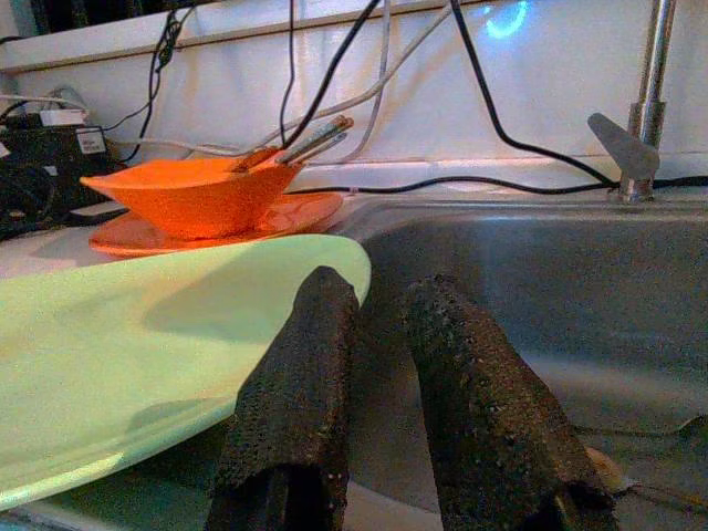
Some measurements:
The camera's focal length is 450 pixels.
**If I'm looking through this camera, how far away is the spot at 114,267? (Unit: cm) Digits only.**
28.3

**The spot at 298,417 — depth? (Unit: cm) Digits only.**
6.0

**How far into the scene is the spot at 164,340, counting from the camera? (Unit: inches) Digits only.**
8.3

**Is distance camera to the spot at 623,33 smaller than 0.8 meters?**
yes

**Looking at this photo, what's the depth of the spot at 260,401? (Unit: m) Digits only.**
0.063

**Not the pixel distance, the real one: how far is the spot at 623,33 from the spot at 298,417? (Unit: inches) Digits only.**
20.0

